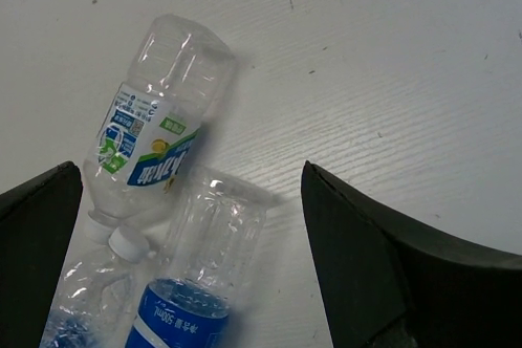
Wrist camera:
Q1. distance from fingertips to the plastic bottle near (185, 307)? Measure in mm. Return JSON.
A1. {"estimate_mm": 162}

